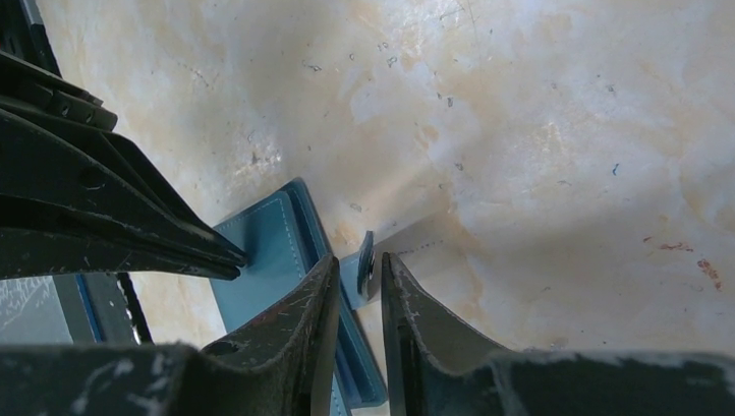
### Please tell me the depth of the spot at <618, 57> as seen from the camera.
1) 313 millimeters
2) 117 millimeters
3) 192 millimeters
2

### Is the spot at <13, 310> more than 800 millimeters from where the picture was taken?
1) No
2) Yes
1

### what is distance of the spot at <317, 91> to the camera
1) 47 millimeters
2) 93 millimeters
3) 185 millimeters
3

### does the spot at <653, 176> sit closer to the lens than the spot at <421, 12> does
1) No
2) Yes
2

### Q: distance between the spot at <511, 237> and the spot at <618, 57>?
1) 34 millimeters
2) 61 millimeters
2

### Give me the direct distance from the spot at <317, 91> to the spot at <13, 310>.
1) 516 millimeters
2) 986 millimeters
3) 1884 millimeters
1

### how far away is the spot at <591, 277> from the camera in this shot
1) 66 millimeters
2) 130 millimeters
2

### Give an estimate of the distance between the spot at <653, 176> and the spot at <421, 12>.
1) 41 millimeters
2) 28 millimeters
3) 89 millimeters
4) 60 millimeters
3

